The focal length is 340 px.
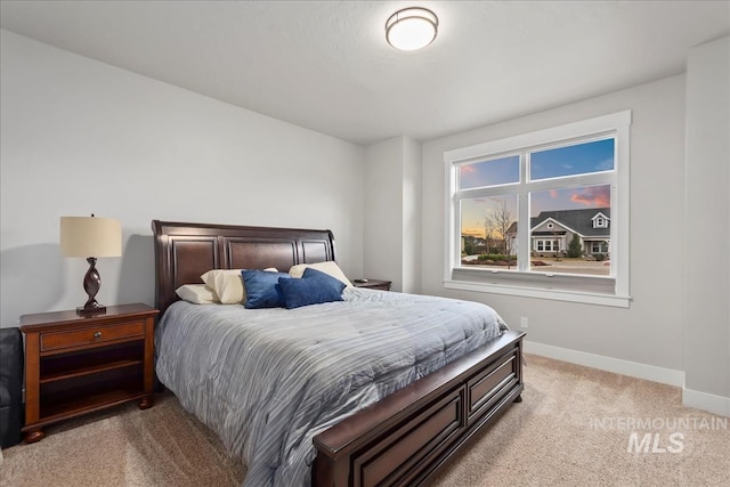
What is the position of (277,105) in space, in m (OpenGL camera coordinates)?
(-0.91, 1.44, -3.57)

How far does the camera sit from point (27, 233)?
8.04ft

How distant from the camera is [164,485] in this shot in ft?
5.56

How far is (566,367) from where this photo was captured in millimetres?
3344

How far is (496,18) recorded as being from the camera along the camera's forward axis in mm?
2201

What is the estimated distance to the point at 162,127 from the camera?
309cm

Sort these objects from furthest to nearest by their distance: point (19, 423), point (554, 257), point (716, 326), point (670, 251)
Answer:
1. point (554, 257)
2. point (670, 251)
3. point (716, 326)
4. point (19, 423)

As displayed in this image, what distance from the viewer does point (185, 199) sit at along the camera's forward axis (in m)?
3.23

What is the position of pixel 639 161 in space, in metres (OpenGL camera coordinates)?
(2.51, 0.75, -3.13)

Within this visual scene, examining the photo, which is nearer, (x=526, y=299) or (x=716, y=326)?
(x=716, y=326)

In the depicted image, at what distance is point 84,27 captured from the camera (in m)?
2.35

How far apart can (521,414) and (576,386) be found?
0.84m

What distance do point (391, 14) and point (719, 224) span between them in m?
2.70

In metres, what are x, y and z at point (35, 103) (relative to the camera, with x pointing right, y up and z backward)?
(-2.40, 1.02, -2.50)

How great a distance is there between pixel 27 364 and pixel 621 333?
15.0 feet

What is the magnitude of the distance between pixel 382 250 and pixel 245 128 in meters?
2.25

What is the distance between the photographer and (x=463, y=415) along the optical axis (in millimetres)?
1968

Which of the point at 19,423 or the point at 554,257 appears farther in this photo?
the point at 554,257

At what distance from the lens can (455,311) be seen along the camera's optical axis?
7.88ft

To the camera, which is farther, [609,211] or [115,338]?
[609,211]

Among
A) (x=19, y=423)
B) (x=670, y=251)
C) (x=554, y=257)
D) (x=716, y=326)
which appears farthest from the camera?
(x=554, y=257)

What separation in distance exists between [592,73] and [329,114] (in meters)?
2.50

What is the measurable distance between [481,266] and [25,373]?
13.8ft
